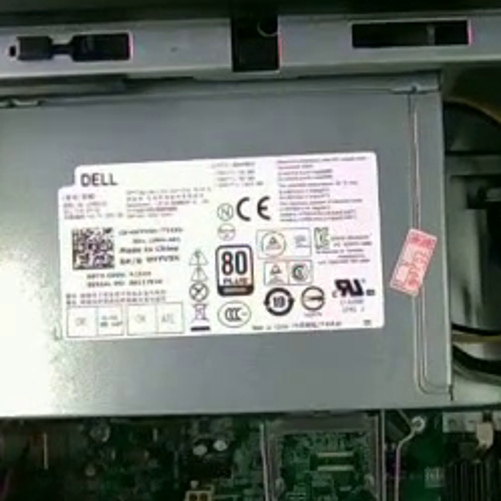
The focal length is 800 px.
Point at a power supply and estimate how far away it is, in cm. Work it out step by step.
Pixel: (194, 174)
Edges: (170, 85), (181, 411)
Apparent size = √((181 - 170)² + (411 - 85)²) = 326 px
Physical size ≈ 7.9 cm
Distance from the camera = focal length · physical size / apparent size = 800 · 7.9 / 326 = 19.4 cm
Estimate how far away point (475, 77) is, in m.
0.193
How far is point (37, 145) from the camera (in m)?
0.193
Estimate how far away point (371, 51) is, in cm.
18.3
